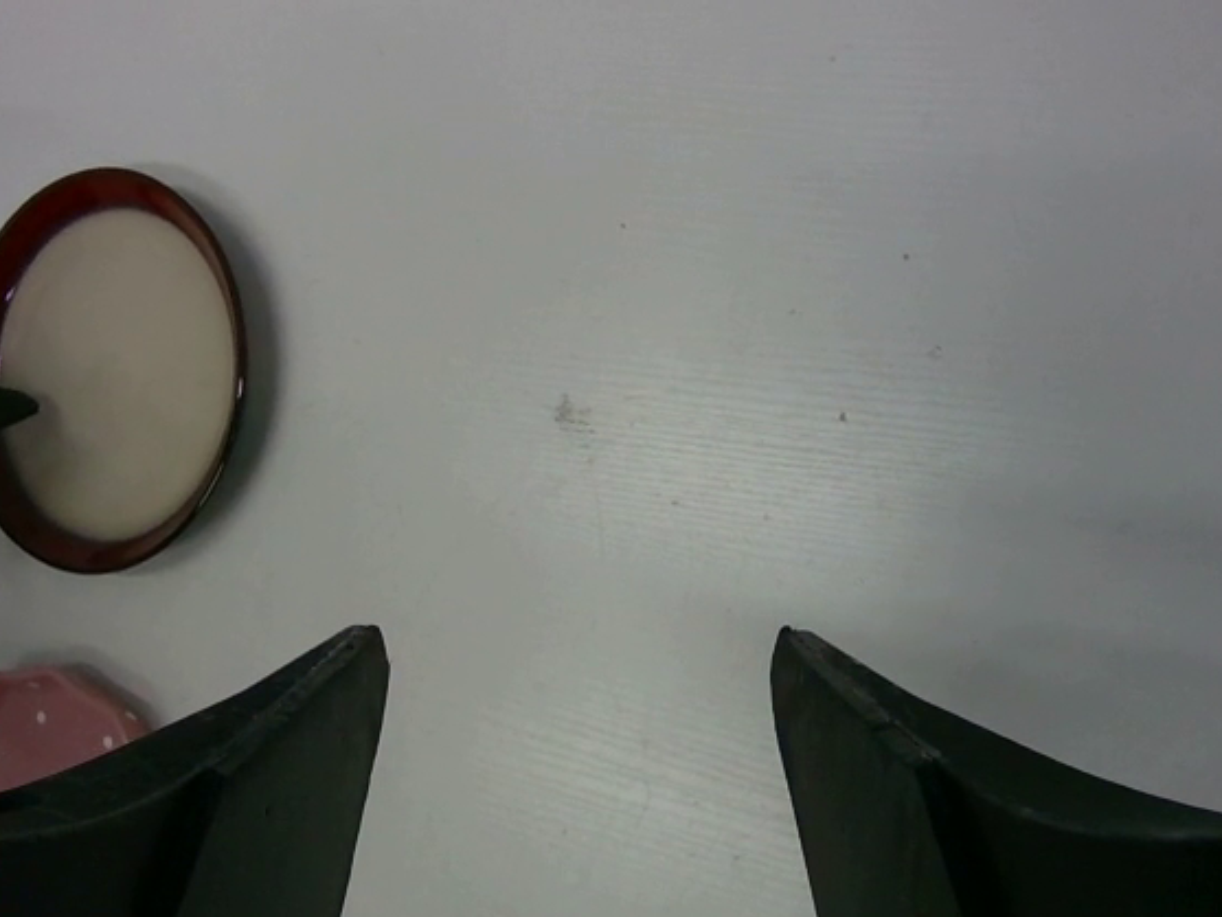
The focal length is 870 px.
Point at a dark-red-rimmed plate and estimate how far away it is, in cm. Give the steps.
Pixel: (102, 312)
Edges: (76, 174), (127, 565)
Apparent span = √((127 − 76)² + (565 − 174)²) = 394 px
True span ≈ 20.2 cm
Distance = focal length × true span ÷ apparent span = 870 × 20.2 ÷ 394 = 44.6 cm
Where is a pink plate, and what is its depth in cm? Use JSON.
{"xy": [23, 725], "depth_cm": 46.7}
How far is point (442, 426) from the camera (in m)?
0.380
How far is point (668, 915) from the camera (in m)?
0.343
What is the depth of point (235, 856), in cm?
8.8
